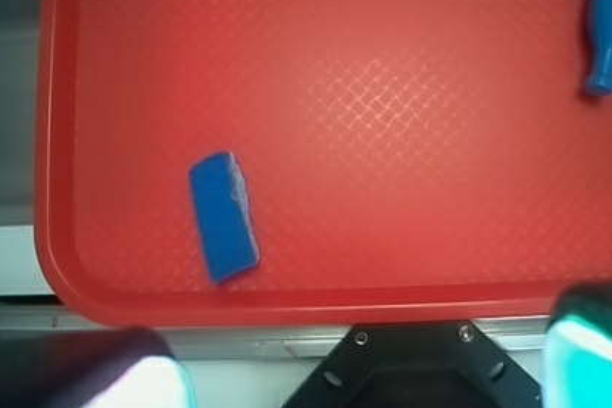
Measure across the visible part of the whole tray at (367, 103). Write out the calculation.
Real span ≈ 33.1 cm
Edges: (38, 97), (586, 71)
Span in the image = sqrt((586 - 38)^2 + (97 - 71)^2) = 549 px
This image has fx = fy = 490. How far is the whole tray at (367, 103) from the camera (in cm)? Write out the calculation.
Depth = focal length * real span / span in the image = 490 * 33.1 / 549 = 29.5 cm
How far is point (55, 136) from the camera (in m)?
0.28
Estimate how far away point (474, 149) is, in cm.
29.2
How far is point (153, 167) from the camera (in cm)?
28.5
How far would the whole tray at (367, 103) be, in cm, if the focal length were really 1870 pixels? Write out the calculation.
Depth = focal length * real span / span in the image = 1870 * 33.1 / 549 = 112.7 cm
